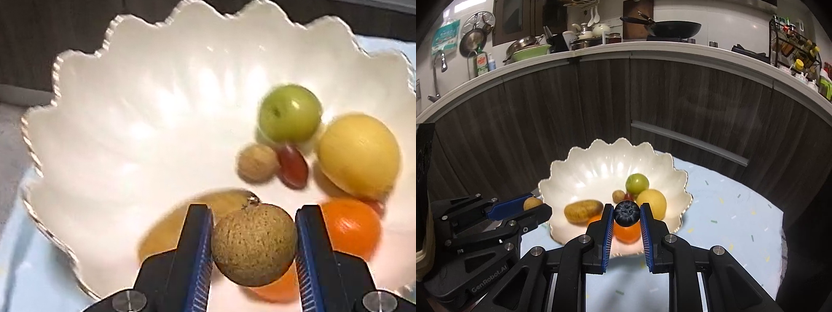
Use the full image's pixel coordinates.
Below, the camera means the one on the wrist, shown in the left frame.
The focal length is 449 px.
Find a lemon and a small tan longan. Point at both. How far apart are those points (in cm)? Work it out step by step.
Lemon: at (359, 147), depth ≈ 28.6 cm
Small tan longan: at (254, 244), depth ≈ 10.6 cm
Offset across the image ≈ 6.9 cm
Depth offset = 28.6 - 10.6 = 18.0 cm
Total distance = √(offset across the image² + depth offset²) = √(6.9² + 18.0²) = 19.3 cm
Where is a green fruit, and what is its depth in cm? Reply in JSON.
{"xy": [290, 111], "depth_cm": 31.3}
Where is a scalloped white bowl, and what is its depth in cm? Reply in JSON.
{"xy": [128, 120], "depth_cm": 32.9}
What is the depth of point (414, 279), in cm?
20.9
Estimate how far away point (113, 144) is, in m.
0.310
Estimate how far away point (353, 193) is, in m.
0.295
